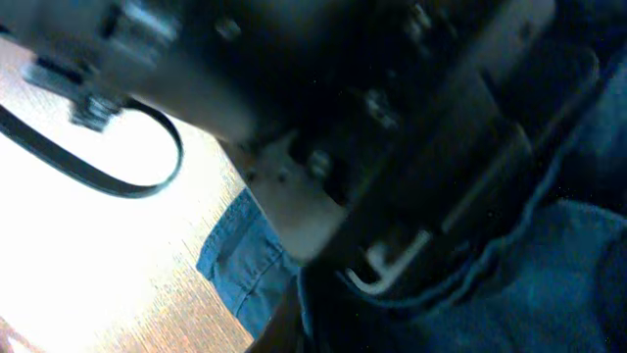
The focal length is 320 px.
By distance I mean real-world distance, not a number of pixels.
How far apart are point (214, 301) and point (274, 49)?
0.189m

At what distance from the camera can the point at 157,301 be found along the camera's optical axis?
0.215m

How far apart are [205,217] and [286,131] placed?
0.157 m

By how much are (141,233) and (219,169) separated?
0.249ft

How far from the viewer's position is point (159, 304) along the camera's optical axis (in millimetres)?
215

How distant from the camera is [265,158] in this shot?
74 millimetres

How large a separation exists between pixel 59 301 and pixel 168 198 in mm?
125

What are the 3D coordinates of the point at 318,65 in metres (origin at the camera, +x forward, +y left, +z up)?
(0.062, -0.002, 0.021)

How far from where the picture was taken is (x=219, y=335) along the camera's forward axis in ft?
0.663

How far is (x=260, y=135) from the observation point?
0.234ft

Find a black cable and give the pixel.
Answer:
[123, 188]

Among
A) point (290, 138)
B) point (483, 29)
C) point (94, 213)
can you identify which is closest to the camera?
point (483, 29)

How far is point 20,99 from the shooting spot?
259mm

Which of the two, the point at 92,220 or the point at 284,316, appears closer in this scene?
the point at 284,316

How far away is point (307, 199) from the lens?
0.061 m

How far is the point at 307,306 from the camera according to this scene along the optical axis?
7.1 centimetres

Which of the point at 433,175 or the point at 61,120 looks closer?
the point at 433,175

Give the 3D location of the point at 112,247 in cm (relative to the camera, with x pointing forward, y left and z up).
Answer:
(22.7, 14.3, -5.2)
